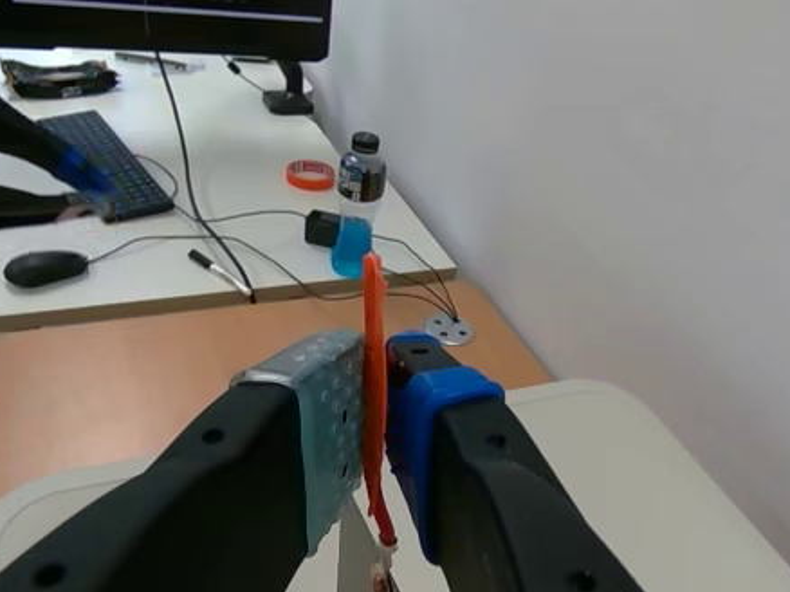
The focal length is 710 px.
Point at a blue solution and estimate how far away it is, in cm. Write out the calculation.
Position in the image: (358, 230)
Opposite edges: (343, 277), (360, 220)
Apparent size = √((360 - 343)² + (277 - 220)²) = 59 px
Actual size ≈ 9.4 cm
Depth = focal length × actual size / apparent size = 710 × 9.4 / 59 = 113.1 cm
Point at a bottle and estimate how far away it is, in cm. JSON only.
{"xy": [363, 166], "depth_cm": 100.7}
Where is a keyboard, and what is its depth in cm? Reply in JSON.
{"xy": [85, 130], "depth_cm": 131.4}
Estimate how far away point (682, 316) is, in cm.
77.7
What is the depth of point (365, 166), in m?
1.007
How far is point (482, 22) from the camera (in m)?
1.047
